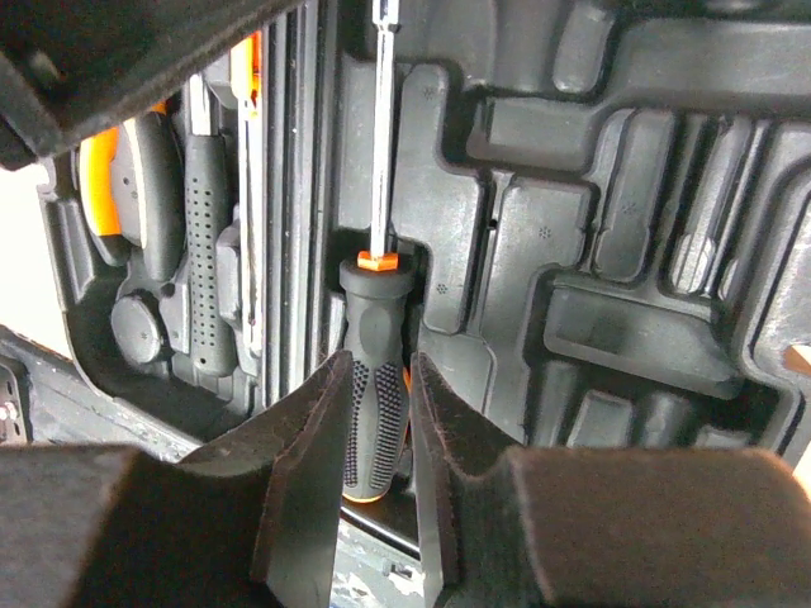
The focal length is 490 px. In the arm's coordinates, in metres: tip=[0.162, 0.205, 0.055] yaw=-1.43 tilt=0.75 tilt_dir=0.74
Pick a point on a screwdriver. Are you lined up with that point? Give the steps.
Screwdriver: pixel (375, 279)
Spot straight below the gripper: (418, 339)
Gap right in the picture: about -0.007 m
Gap up in the picture: about 0.024 m
Picture right, in the arm's axes = (cos(yaw), sin(yaw)) = (cos(-1.43), sin(-1.43)) = (0.140, -0.990)
Picture up, in the arm's axes = (-sin(yaw), cos(yaw)) = (0.990, 0.140)
Move = gap right * picture right + gap up * picture up = -0.007 * (0.140, -0.990) + 0.024 * (0.990, 0.140) = (0.023, 0.010) m
Target = tip + move = (0.162, 0.205) + (0.023, 0.010) = (0.185, 0.215) m
Distance to move = sqrt(0.023^2 + 0.010^2) = 0.025 m
Lined up (within 0.02 m)? 0.025 >= 0.02, so no
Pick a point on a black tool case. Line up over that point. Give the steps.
Black tool case: pixel (601, 218)
Spot straight below the gripper: (418, 339)
Gap right in the picture: about 0.056 m
Gap up in the picture: about 0.046 m
Picture right, in the arm's axes = (cos(yaw), sin(yaw)) = (cos(-1.43), sin(-1.43)) = (0.140, -0.990)
Picture up, in the arm's axes = (-sin(yaw), cos(yaw)) = (0.990, 0.140)
Move = gap right * picture right + gap up * picture up = 0.056 * (0.140, -0.990) + 0.046 * (0.990, 0.140) = (0.053, -0.049) m
Target = tip + move = (0.162, 0.205) + (0.053, -0.049) = (0.215, 0.156) m
Distance to move = sqrt(0.053^2 + (-0.049)^2) = 0.072 m
Lined up to begin with (within 0.02 m)? 0.072 >= 0.02, so no
